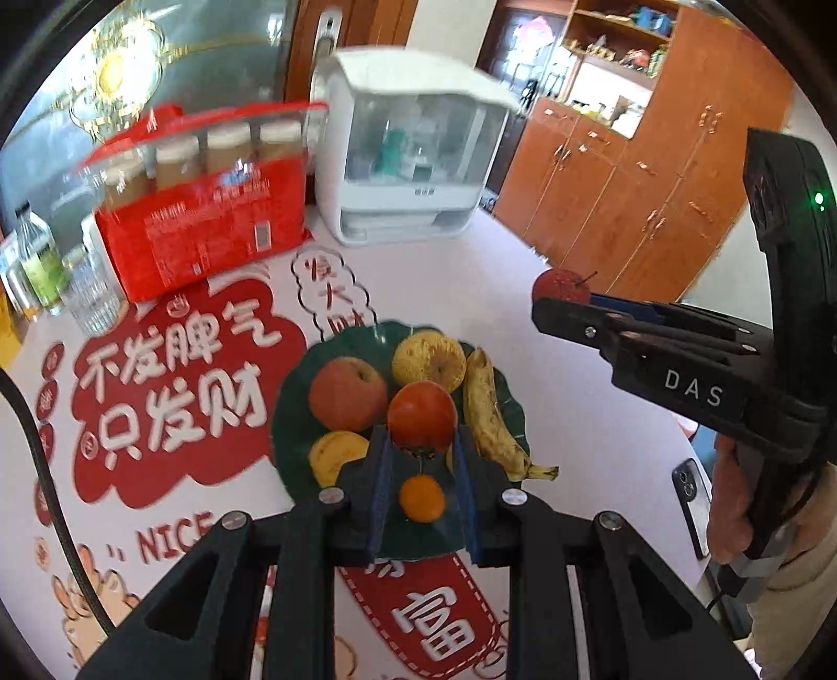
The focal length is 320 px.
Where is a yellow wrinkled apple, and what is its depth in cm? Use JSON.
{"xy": [429, 360], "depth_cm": 28.6}
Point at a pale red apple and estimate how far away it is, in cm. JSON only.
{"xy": [346, 393], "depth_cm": 24.9}
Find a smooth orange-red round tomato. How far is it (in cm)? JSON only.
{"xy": [421, 415], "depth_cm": 11.7}
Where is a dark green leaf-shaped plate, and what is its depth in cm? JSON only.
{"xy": [293, 377], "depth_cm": 28.2}
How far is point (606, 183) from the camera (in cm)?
133.5
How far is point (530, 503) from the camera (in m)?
0.071
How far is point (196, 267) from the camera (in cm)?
33.3
